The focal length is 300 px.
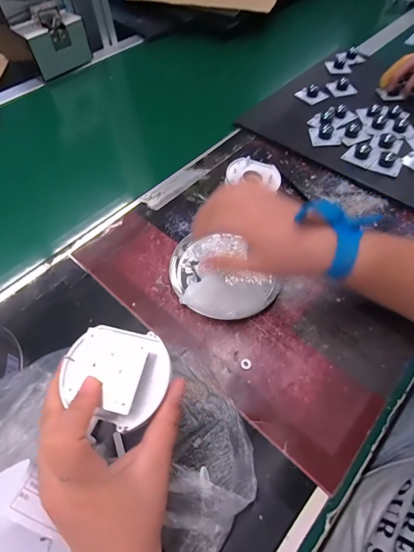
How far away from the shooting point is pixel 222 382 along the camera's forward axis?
0.296 metres

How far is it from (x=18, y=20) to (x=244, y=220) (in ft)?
2.130

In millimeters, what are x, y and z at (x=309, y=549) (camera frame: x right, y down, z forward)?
(78, 209, 232)

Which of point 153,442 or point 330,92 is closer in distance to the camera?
point 153,442

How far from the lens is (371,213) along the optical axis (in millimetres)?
404

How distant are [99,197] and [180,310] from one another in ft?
2.457

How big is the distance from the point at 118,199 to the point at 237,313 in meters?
0.815

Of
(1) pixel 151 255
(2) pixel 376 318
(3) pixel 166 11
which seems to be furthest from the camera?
(3) pixel 166 11

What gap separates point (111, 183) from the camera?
972mm

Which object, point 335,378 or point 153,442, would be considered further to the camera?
point 335,378

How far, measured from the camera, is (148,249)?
1.255ft

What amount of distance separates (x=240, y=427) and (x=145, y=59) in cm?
85.6

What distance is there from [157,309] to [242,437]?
153mm

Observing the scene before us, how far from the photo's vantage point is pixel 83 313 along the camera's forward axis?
0.342 meters

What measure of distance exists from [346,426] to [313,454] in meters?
0.040

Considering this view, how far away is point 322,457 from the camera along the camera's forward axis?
0.263 metres

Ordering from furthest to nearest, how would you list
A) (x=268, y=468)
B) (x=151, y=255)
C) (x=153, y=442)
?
(x=151, y=255) > (x=268, y=468) > (x=153, y=442)

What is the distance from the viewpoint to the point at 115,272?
366 millimetres

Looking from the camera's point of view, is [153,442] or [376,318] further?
[376,318]

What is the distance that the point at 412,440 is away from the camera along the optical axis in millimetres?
404

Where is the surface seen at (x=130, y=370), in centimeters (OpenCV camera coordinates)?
(-4.7, 5.9, 18.8)

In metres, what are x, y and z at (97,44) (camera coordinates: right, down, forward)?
(-0.250, -0.530, 0.698)

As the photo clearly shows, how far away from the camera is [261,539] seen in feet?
0.771
